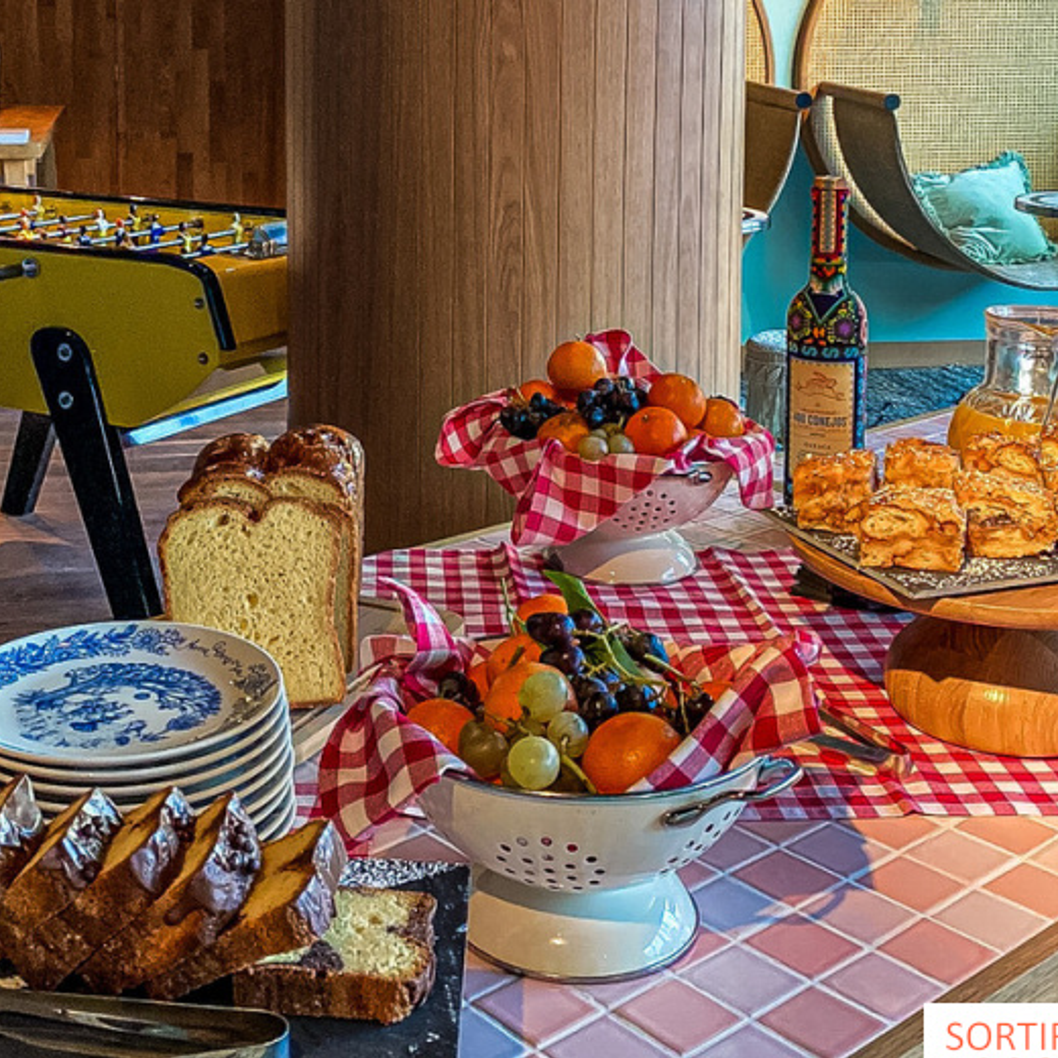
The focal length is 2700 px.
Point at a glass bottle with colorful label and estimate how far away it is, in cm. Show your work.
Pixel: (823, 342)
Edge pixels: (790, 489), (835, 180)
Apparent size = √((835 - 790)² + (489 - 180)²) = 312 px
Actual size ≈ 27.3 cm
Distance from the camera = focal length · actual size / apparent size = 2700 · 27.3 / 312 = 236.2 cm
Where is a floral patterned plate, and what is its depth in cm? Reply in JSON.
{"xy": [112, 694], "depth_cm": 180.5}
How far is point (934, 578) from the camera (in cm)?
196.9
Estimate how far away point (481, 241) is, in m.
3.179
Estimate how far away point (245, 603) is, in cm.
226.2
